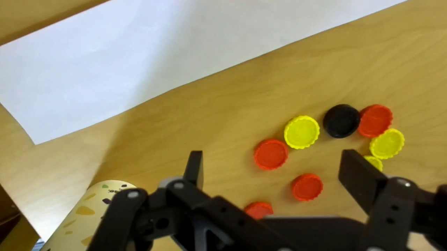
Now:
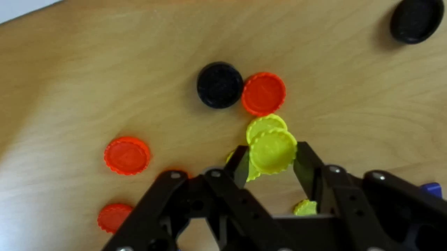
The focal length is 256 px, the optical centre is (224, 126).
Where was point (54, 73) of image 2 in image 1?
[245, 101]
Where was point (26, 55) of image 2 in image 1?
[232, 89]
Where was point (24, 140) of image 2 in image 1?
[209, 151]
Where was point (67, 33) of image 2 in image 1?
[263, 74]
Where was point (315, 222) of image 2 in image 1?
on the gripper
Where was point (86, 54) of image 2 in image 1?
[270, 87]
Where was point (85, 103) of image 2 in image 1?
[259, 122]
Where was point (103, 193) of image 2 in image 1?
[250, 192]
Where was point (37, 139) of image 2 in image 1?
[218, 150]
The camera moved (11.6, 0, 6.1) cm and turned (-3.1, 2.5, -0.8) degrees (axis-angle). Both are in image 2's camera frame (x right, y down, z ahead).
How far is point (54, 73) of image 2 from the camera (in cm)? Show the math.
Same point in image 1: (245, 101)
Lens distortion: small
With the camera's turn undone = (245, 101) rotated by (3.1, -2.5, 0.8) degrees = (234, 87)
Shift in x = 234 - 54 = 180 px
Pixels from centre = 234 - 224 = 10 px
Depth = (focal length · move right - pixels from centre · move ahead) / shift = (256 · 11.6 - 10 · 6.1) / 180 = (2969.6 - 61) / 180 = 2908.6 / 180 = 16.2 cm
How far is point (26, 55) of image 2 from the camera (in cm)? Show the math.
Same point in image 1: (232, 89)
Lens distortion: small
With the camera's turn undone = (232, 89) rotated by (3.1, -2.5, 0.8) degrees = (221, 75)
Shift in x = 221 - 26 = 195 px
Pixels from centre = 221 - 224 = -3 px
Depth = (focal length · move right - pixels from centre · move ahead) / shift = (256 · 11.6 - (-3) · 6.1) / 195 = (2969.6 - (-18.3)) / 195 = 2987.9 / 195 = 15.3 cm
